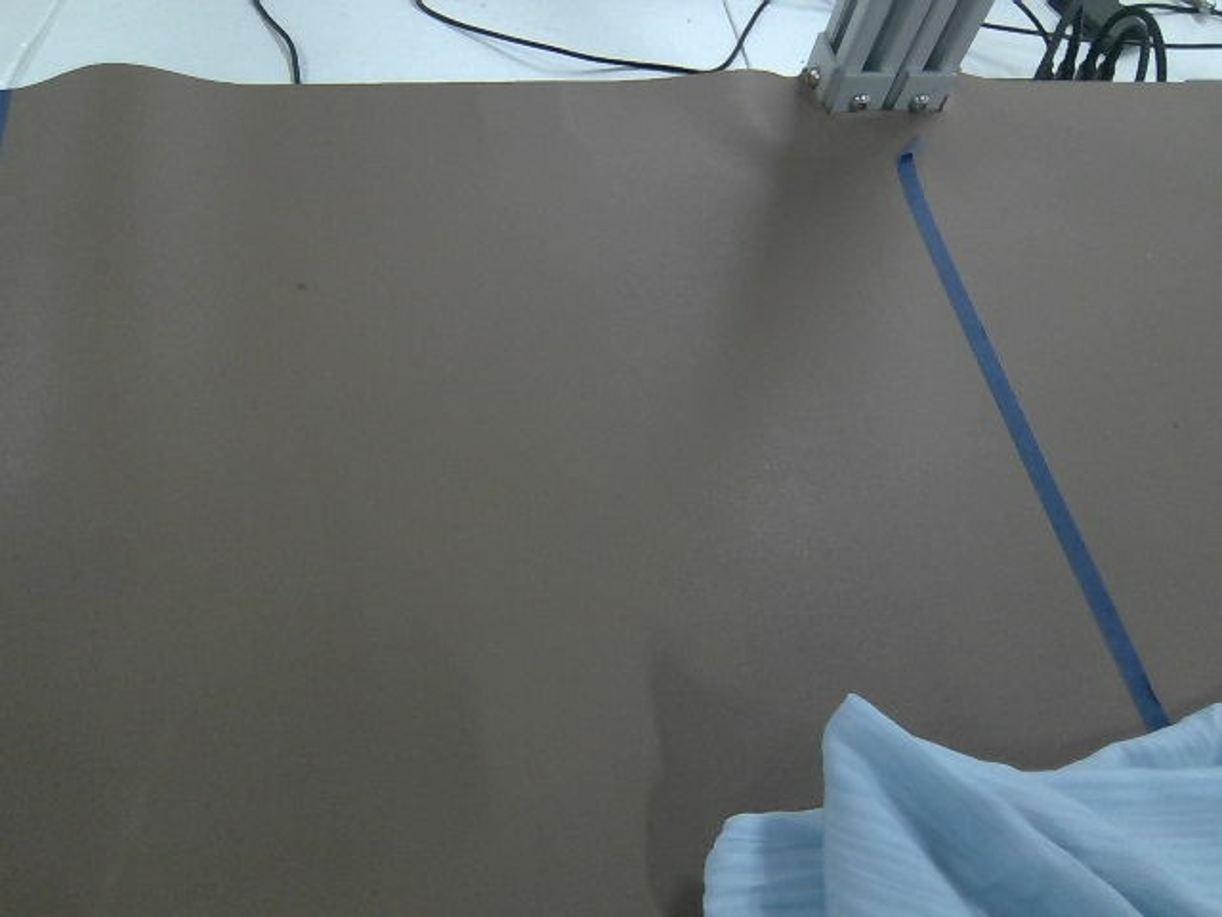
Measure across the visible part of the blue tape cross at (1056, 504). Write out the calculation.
Real span ≈ 27.5 cm
Opposite edges: (903, 155), (1155, 728)
Span in pixels = √((1155 - 903)² + (728 - 155)²) = 626 px
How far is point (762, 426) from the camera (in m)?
0.345
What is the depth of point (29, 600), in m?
0.276
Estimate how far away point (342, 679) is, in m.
0.278
